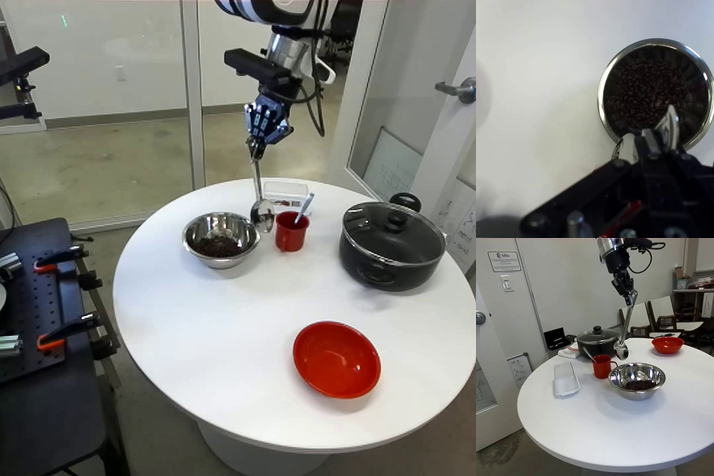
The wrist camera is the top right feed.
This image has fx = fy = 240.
For this photo, is the silver bowl @ (600, 99) or the spot at pixel (523, 78) closer to the camera? Answer: silver bowl @ (600, 99)
So how far is the silver bowl @ (600, 99) from the spot at pixel (668, 78) in inches? Leave out the unit. Answer: 5.3
distance camera the spot at pixel (507, 127)
Answer in inches. Leave out the unit. Answer: 18.7
How far off is the spot at pixel (668, 78) from whoever took this picture in inches? Leave out the unit. Answer: 17.3
Camera-to-spot at pixel (636, 122) range in inches? Leave out the unit. Answer: 17.9
